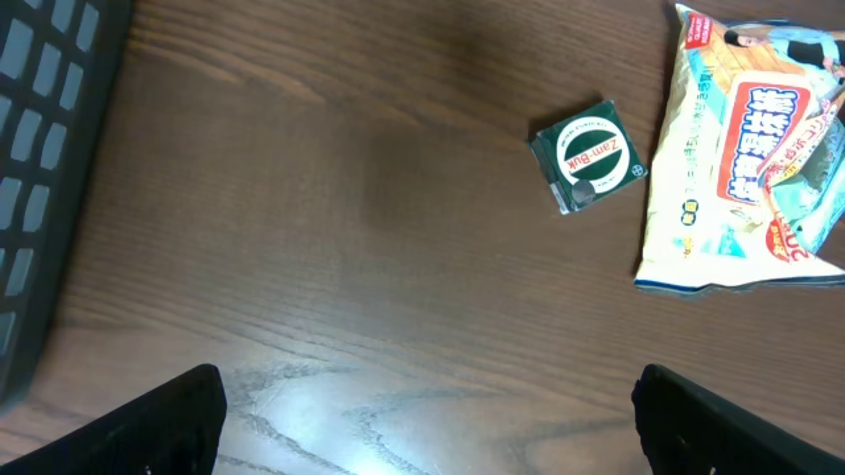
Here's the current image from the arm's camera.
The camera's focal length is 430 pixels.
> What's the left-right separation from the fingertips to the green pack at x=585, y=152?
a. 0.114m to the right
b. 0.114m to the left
a
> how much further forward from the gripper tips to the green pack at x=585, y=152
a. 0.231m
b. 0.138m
a
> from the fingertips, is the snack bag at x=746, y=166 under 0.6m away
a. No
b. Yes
b
